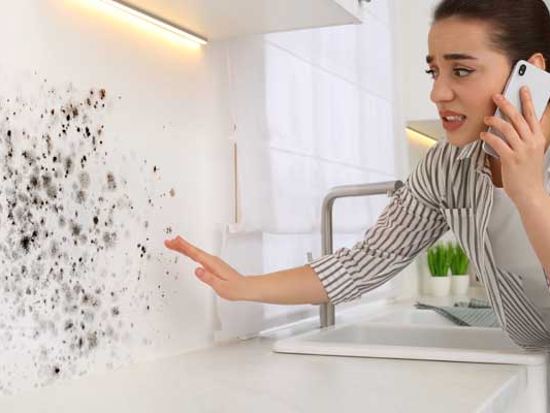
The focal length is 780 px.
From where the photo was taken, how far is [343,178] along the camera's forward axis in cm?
205

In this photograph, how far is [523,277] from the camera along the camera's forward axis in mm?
1258

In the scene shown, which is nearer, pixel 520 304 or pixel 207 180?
pixel 520 304

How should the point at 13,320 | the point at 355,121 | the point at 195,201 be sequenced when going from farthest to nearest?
the point at 355,121 → the point at 195,201 → the point at 13,320

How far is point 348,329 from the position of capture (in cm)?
170

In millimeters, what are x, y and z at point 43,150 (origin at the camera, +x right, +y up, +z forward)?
(-326, 79, 1107)

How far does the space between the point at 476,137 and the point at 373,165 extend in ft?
3.70

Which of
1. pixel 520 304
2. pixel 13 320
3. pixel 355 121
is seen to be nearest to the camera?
pixel 13 320

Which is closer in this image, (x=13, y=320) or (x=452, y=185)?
(x=13, y=320)

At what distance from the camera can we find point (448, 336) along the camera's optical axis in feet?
5.41

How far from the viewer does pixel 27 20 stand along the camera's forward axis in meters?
1.10

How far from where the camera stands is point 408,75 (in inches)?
102

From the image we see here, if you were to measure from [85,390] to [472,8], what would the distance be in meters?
0.78

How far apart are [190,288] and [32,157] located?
44 cm

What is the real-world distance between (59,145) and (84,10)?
8.9 inches

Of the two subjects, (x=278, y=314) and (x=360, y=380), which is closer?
(x=360, y=380)

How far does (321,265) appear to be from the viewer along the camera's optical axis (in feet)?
4.67

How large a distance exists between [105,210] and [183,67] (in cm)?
35

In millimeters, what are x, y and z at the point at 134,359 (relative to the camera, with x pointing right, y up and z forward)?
(-228, -249, 1271)

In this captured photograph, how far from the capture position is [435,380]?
1087 millimetres

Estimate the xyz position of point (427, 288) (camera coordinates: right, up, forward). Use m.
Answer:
(0.57, -0.31, 2.87)

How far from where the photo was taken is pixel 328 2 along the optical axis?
1286mm

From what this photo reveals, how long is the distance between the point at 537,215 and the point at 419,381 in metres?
0.28
